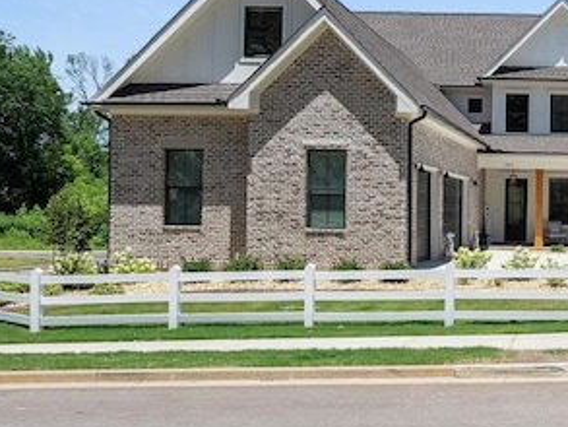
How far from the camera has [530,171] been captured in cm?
3805

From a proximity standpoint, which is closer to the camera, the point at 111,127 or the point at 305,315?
the point at 305,315

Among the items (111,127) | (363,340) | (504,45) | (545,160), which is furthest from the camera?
(504,45)

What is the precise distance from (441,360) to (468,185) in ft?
66.6

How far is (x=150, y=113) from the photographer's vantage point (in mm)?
26904

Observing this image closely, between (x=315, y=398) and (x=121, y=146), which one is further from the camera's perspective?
(x=121, y=146)

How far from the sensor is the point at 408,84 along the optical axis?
2756 cm

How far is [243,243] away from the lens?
26680mm

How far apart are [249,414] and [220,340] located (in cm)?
531

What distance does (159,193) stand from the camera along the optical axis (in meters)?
27.0

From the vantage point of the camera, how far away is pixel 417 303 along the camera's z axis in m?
20.1

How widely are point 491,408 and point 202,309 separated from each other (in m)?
10.1

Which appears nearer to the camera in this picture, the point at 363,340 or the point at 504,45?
the point at 363,340

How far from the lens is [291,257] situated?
25017mm

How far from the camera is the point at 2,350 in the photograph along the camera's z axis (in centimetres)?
1695

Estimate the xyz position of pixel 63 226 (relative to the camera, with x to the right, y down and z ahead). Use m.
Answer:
(-5.69, 0.30, 28.31)

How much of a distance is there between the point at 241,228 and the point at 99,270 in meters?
3.66

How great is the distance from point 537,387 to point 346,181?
489 inches

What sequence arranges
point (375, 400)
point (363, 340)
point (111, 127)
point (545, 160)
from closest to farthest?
point (375, 400), point (363, 340), point (111, 127), point (545, 160)

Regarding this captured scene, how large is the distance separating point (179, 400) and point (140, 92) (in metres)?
15.9

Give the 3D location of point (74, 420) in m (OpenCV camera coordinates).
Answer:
(-2.18, 2.15, 11.60)

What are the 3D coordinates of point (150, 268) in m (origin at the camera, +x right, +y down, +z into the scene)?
(-3.15, 1.30, 25.85)

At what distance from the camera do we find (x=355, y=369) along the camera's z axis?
14.0 meters
